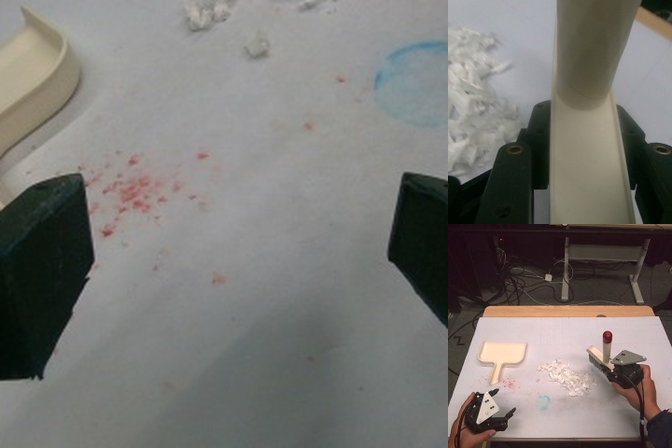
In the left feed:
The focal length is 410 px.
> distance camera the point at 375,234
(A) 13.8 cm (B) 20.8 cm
A
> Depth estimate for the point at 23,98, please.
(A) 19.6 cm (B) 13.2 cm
A
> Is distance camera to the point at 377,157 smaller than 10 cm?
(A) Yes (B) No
B
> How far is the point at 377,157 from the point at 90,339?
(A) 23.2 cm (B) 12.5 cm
B
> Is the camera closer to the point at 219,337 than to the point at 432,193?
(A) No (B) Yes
A
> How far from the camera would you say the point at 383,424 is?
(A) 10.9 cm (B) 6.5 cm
A
